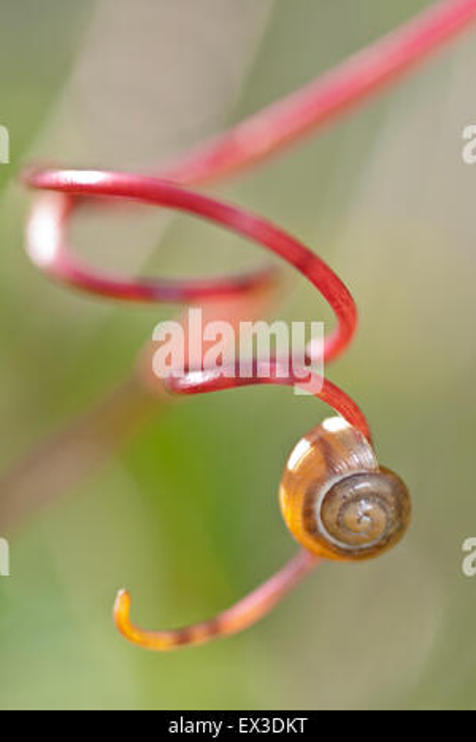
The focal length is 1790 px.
how far between the red plant stem seen at (195, 208) and the brown snail shell seen at (341, 495) Answer: ~0.014 meters
the depth at the red plant stem seen at (195, 208)? Answer: ~0.075 meters
How far are the curled stem tip seen at (221, 620) and point (346, 325) from each other? Answer: ~0.017 meters
Is the brown snail shell seen at (341, 495) more than 0.04 meters from where the picture was taken? (yes/no) Answer: yes
What's the range from the camera to the curled stem tip seen at (221, 620)? Answer: ~0.084 meters
Which one is more distant from the lens: point (394, 53) or point (130, 422)? Answer: point (130, 422)
Estimate the camera's range to point (411, 43). Answer: ~0.085 meters
